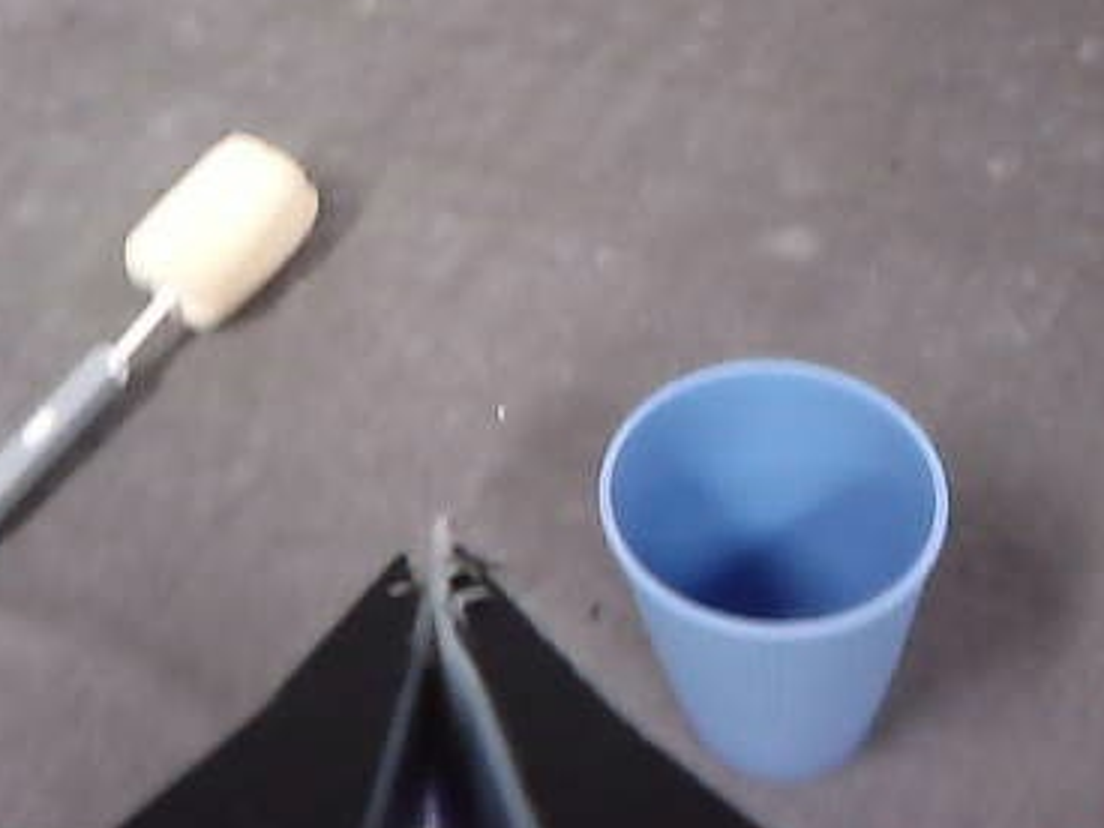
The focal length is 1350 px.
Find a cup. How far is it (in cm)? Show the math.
Pixel: (775, 505)
Opposite edges: (714, 367), (870, 721)
Apparent span = √((870 - 714)² + (721 - 367)²) = 387 px
True span ≈ 10.5 cm
Depth = focal length · true span / apparent span = 1350 · 10.5 / 387 = 36.6 cm
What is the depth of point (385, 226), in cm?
58.9
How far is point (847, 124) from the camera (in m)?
0.571
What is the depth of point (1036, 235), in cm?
50.8
